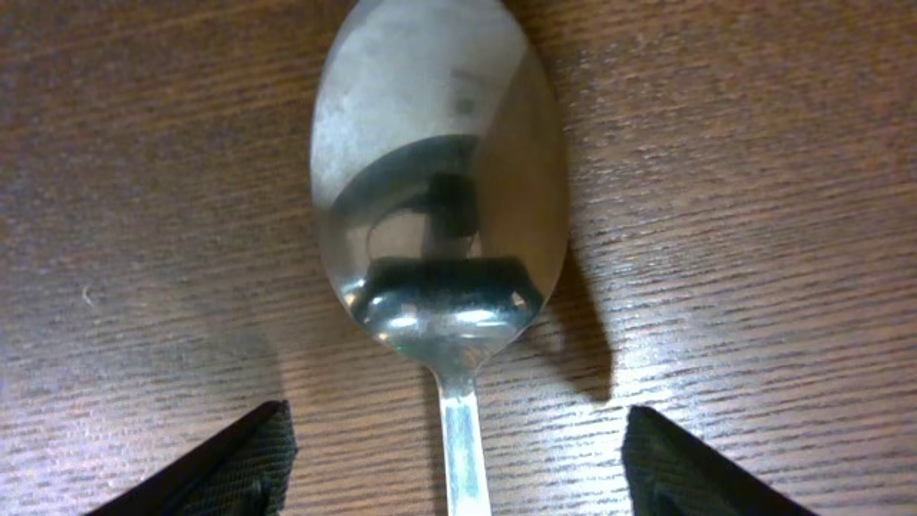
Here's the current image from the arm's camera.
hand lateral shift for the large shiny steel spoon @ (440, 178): Left by 0.2 centimeters.
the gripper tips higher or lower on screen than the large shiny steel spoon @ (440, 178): Lower.
